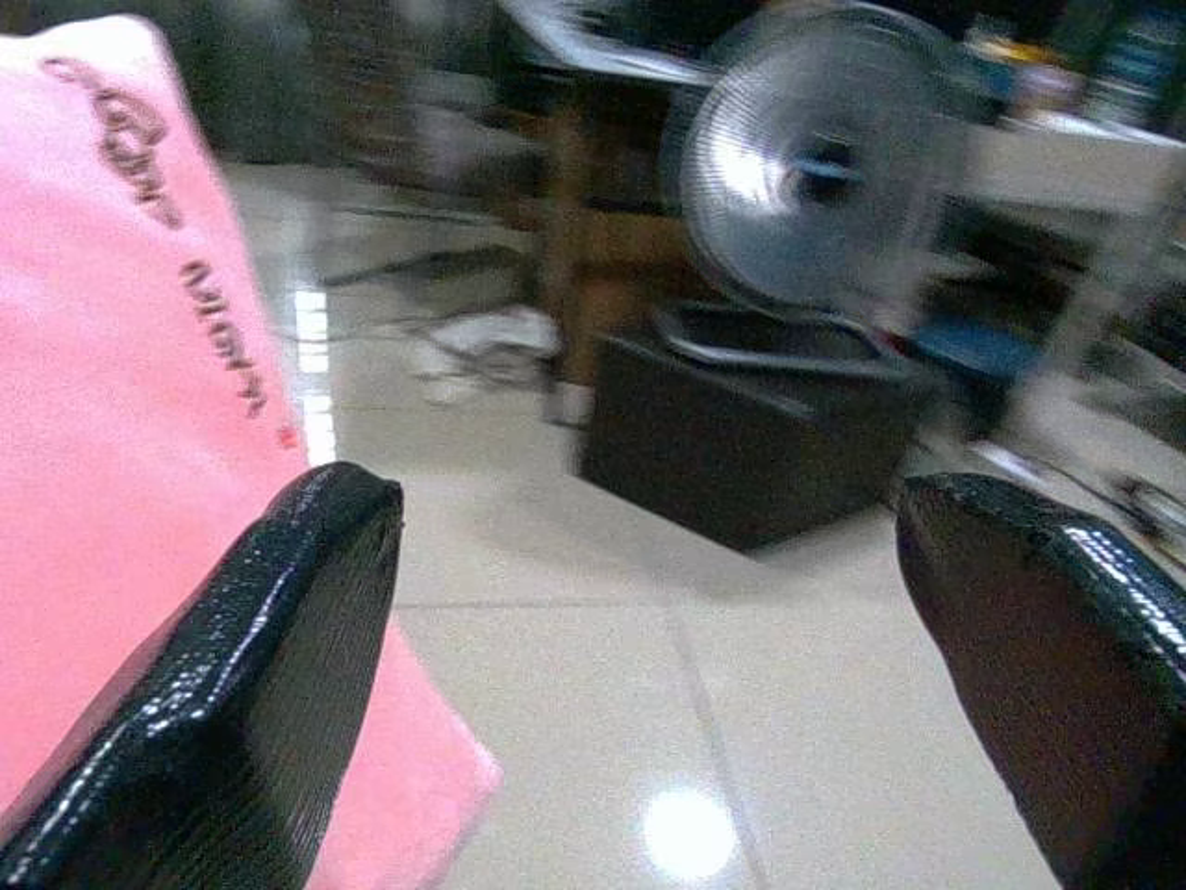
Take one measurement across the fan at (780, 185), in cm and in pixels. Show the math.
Physical span ≈ 39.8 cm
Endpoints: (665, 180), (943, 194)
Apparent span = sqrt((943 - 665)^2 + (194 - 180)^2) = 278 px
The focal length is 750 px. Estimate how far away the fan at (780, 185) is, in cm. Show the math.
Depth = focal length * physical span / apparent span = 750 * 39.8 / 278 = 107.4 cm
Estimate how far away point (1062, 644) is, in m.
0.072
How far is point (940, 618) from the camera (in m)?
0.094
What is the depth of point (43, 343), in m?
0.220
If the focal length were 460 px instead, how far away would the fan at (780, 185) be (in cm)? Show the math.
Depth = focal length * physical span / apparent span = 460 * 39.8 / 278 = 65.9 cm
